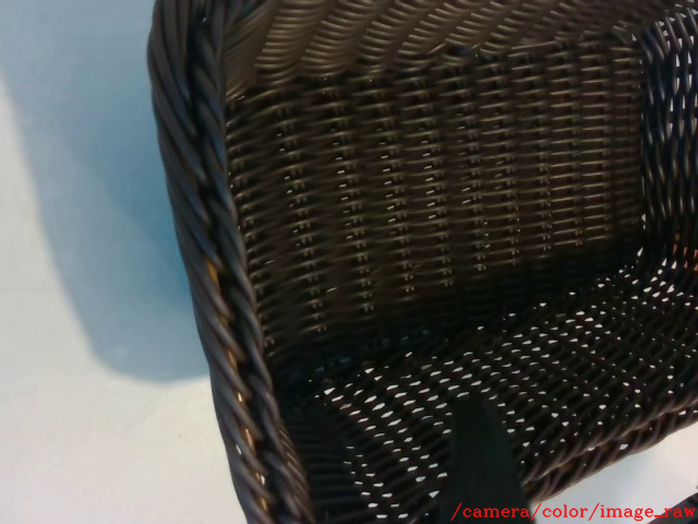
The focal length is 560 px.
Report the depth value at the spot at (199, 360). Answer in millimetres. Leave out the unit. 157
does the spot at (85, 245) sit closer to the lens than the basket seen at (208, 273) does no
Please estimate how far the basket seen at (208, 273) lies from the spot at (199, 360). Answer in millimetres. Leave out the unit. 65
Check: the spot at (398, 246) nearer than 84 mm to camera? no
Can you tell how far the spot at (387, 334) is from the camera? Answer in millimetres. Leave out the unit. 170
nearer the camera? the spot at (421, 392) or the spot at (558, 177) spot at (421, 392)
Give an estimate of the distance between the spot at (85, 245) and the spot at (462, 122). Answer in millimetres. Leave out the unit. 108
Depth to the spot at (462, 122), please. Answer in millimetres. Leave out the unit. 168
